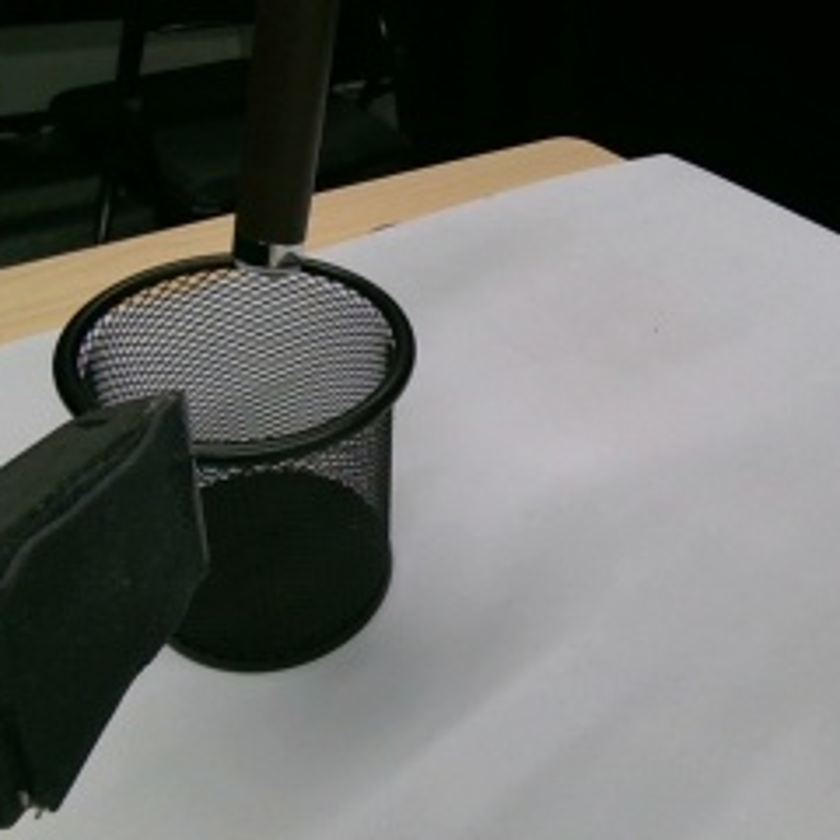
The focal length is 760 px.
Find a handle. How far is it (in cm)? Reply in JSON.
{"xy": [278, 120], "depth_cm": 18.4}
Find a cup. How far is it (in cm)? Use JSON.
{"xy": [236, 460], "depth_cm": 17.1}
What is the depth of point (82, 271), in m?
0.417
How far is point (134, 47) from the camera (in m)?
0.824
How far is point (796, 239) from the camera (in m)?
0.521
